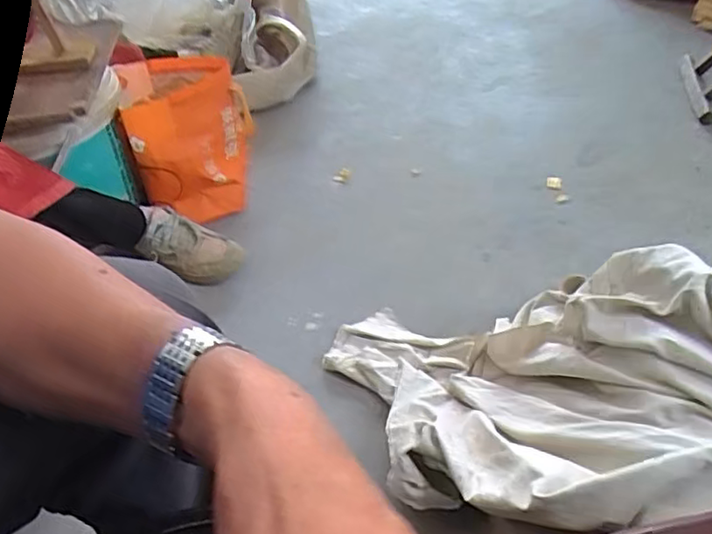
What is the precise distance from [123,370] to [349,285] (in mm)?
785

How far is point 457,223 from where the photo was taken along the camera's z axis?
1.185 meters

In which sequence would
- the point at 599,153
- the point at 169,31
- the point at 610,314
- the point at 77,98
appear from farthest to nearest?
the point at 169,31
the point at 599,153
the point at 77,98
the point at 610,314

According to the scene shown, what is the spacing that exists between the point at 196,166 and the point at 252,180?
0.514 ft

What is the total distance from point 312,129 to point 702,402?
0.966m

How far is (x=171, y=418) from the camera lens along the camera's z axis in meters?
0.255

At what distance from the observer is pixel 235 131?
3.795ft

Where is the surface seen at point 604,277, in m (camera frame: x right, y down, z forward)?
(0.314, 0.014, 0.788)

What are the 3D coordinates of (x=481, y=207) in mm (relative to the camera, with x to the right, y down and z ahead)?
(243, -116, 1210)

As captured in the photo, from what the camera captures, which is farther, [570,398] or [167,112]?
[167,112]

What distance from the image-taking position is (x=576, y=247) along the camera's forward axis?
1.125 meters

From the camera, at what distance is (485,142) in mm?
1334

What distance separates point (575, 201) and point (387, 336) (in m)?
0.502

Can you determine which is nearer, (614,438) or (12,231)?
(12,231)

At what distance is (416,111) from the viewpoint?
4.546 feet

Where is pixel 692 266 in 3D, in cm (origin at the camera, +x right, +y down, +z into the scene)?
(38.6, -0.1, 71.7)

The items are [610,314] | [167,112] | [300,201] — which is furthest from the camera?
[300,201]

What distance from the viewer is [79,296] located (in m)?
0.294

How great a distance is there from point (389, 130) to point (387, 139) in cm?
4.1

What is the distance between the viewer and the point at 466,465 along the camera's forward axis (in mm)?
710

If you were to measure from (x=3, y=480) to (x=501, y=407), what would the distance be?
583mm

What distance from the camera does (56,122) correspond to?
90.2 centimetres

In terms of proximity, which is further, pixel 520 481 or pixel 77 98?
pixel 77 98
